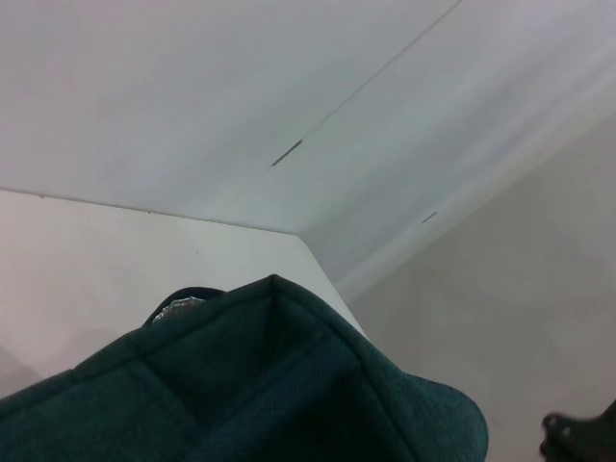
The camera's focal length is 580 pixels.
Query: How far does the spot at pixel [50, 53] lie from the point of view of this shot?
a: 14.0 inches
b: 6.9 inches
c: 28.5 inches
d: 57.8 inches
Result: a
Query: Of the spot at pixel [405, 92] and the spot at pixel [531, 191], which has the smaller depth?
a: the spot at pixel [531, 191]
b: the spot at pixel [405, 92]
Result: b
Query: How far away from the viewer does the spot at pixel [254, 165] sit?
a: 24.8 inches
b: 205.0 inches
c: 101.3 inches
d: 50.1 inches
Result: a
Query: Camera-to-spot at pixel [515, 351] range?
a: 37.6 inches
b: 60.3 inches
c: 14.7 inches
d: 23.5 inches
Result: b
